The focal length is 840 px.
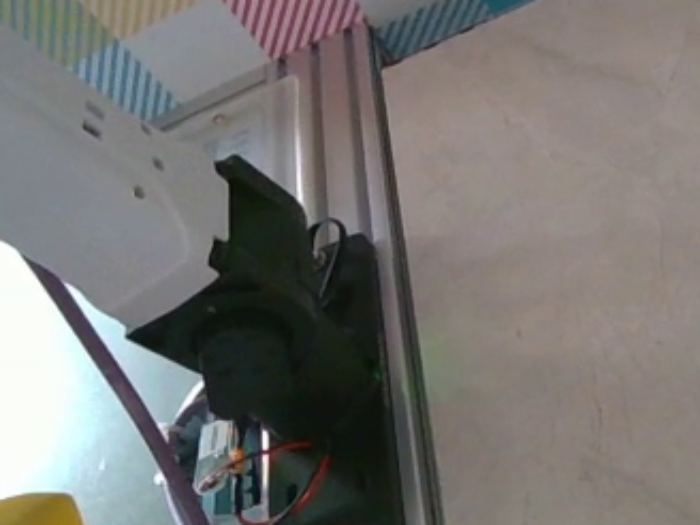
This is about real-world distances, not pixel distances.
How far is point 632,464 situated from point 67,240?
0.249m

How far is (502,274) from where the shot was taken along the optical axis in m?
0.452

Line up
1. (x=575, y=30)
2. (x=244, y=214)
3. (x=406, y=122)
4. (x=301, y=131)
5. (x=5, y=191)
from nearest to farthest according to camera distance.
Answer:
1. (x=5, y=191)
2. (x=244, y=214)
3. (x=575, y=30)
4. (x=406, y=122)
5. (x=301, y=131)

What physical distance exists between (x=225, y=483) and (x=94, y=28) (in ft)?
1.251

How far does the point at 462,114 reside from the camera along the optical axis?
1.764 feet

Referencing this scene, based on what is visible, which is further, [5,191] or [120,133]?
[120,133]

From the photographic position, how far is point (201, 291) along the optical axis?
1.130 feet

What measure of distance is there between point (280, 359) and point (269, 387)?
0.019 meters

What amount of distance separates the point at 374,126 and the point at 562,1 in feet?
0.507

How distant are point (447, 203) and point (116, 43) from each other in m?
0.312

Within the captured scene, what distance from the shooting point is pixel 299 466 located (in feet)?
1.434

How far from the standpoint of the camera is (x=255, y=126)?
64.3 cm

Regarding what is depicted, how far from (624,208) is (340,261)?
16.8cm

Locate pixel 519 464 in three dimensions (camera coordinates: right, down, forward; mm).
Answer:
(80, 94, 390)

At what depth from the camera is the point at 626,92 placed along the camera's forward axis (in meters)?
0.476

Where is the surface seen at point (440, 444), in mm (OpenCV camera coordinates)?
(46, 90, 417)

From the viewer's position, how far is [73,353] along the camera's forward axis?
1.981 ft

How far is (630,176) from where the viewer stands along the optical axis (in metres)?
0.443

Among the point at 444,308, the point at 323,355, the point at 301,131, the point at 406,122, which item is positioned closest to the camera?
the point at 323,355

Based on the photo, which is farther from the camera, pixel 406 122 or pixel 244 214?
pixel 406 122

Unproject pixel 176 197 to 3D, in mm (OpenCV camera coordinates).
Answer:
(-65, -25, 332)

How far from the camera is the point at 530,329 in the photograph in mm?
425

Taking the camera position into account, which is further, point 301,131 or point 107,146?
point 301,131
